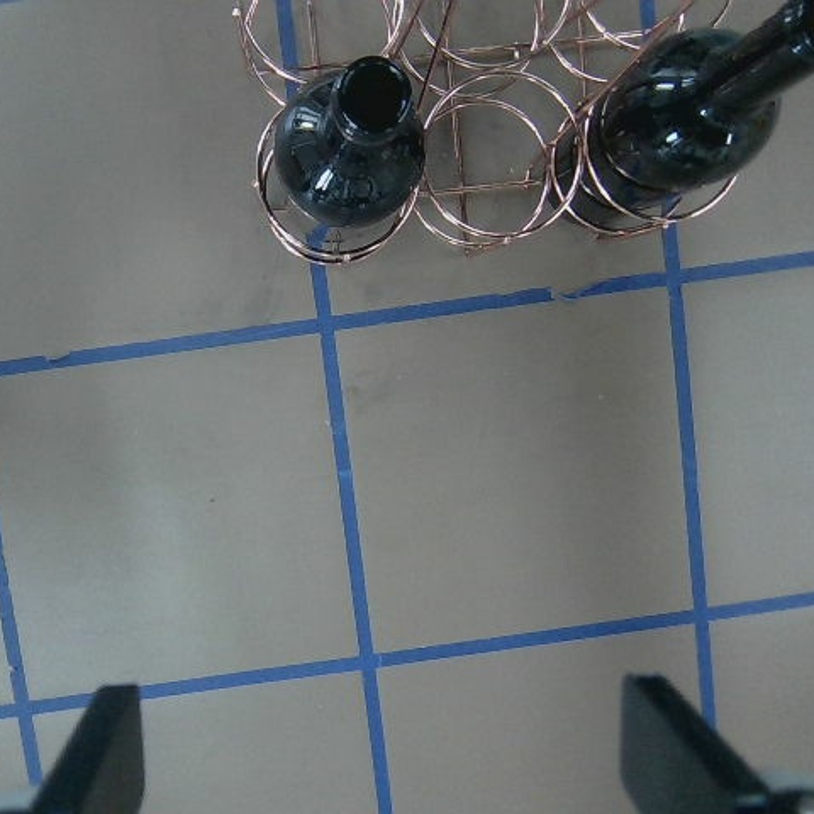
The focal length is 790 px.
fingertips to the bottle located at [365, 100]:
0.196 metres
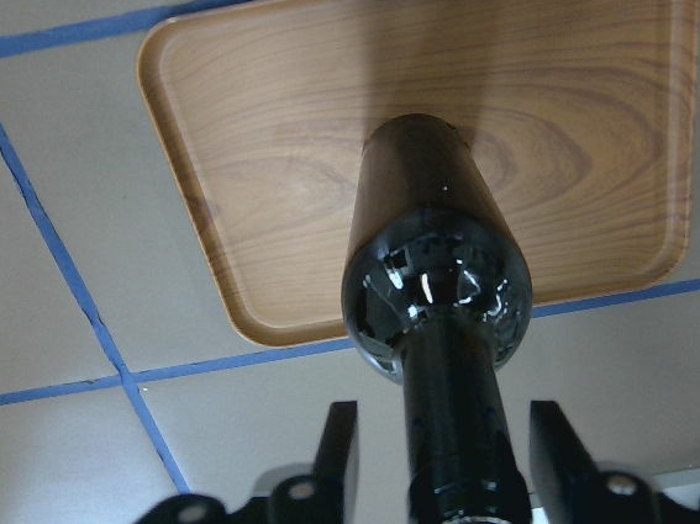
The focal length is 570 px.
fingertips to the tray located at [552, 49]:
0.242 metres
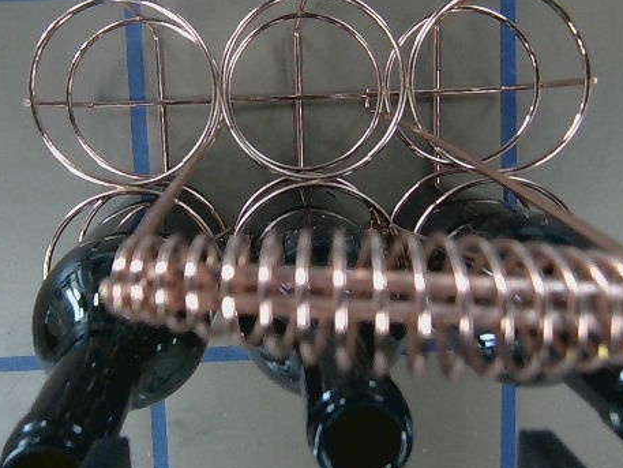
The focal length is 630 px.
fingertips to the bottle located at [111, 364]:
0.069 metres
